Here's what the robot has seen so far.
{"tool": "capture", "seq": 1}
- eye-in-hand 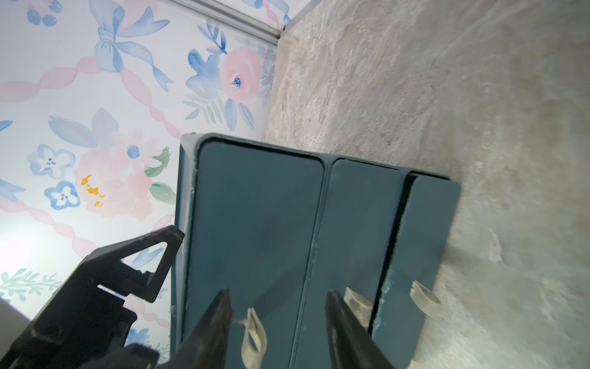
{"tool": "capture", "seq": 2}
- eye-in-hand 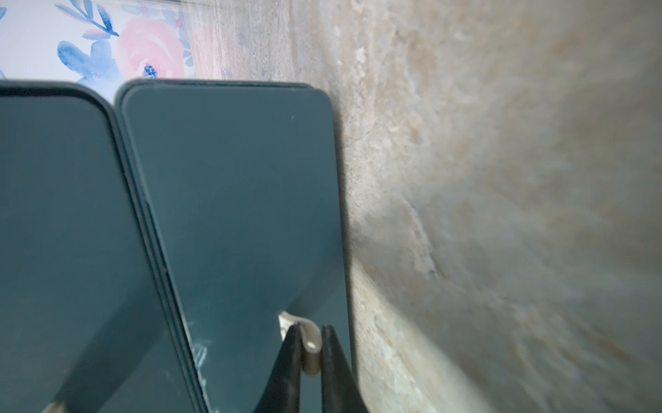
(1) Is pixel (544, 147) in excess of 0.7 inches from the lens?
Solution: Yes.
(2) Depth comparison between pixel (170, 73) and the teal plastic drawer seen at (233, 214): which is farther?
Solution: Pixel (170, 73).
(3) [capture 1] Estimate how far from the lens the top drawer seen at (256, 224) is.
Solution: Approx. 4.4 inches.
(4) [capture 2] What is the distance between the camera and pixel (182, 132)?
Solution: Approx. 2.9 inches.
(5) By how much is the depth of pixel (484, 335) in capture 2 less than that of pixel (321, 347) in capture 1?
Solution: 3.5 inches.
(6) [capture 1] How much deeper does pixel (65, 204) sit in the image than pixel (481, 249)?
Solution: Approx. 12.2 inches.
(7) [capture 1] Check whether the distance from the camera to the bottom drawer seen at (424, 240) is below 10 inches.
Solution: Yes.
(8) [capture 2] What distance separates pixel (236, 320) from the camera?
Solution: Approx. 3.6 inches.
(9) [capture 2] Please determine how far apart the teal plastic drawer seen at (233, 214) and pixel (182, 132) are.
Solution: Approx. 1.2 inches.
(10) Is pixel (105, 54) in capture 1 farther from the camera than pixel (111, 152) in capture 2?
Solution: Yes.
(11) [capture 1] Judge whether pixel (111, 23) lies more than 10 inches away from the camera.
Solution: Yes.
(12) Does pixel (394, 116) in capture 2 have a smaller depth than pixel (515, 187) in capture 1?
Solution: Yes.
